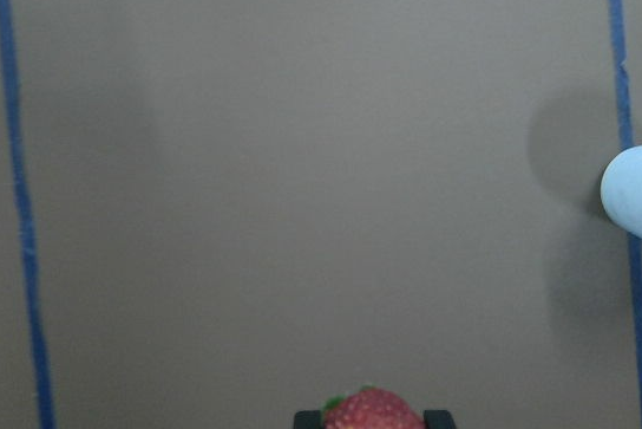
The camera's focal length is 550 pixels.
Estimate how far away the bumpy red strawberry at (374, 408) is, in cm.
15.9
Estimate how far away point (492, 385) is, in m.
0.370
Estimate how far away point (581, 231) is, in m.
0.372
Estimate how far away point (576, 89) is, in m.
0.370
